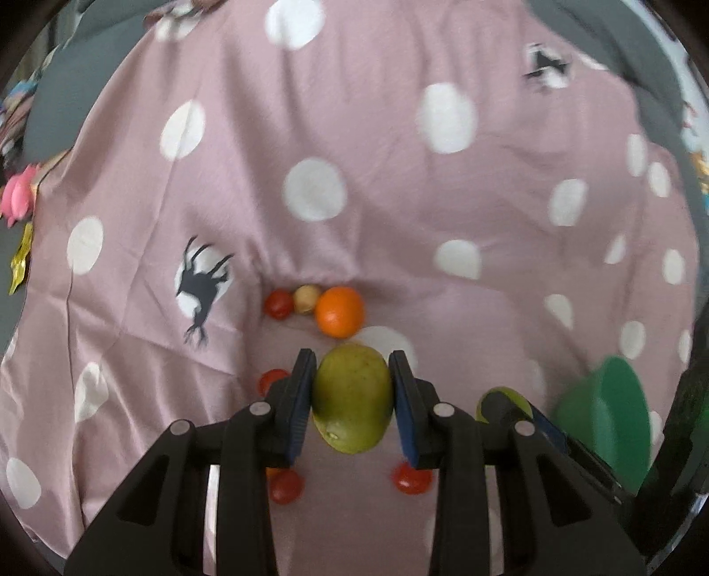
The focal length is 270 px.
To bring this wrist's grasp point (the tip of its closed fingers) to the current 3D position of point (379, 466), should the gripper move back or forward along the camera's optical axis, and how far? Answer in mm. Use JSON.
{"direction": "forward", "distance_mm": 56}

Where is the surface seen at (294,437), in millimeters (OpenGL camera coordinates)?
(-19, -46, -74)

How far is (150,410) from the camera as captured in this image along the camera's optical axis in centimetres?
16.3

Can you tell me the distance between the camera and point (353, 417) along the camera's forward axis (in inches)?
3.76

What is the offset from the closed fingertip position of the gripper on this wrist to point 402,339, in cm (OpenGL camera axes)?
(4.7, -1.4, -13.5)

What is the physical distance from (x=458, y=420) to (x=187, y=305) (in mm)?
232

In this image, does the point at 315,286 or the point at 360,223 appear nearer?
the point at 315,286

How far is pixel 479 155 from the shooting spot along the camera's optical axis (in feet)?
0.788

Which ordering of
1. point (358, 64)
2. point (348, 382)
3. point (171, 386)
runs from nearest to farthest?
point (348, 382) < point (171, 386) < point (358, 64)

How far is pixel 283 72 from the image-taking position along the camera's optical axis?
0.664 feet

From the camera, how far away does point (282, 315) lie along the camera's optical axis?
24.1 centimetres

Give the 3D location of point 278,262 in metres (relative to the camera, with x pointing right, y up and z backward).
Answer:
(-0.070, 0.025, -0.239)

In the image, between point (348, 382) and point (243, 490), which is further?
point (348, 382)

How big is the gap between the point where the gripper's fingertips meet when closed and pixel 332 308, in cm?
10.3

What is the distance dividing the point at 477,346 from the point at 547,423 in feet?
0.463

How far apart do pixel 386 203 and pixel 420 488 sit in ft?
0.934

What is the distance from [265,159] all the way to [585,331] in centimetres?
52.4

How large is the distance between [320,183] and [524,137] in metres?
0.231

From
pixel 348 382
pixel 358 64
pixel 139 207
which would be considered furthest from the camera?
pixel 139 207

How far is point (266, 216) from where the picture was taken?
9.17 inches

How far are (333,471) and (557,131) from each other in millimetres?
407

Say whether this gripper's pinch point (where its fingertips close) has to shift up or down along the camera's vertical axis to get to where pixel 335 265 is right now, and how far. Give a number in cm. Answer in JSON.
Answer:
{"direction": "up", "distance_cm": 5.8}

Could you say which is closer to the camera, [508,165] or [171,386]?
[171,386]

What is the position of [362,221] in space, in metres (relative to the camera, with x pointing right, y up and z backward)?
(0.008, 0.072, -0.283)

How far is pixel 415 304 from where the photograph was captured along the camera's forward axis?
27.9 centimetres

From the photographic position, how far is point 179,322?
212 mm

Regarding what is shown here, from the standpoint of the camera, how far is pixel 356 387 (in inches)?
3.89
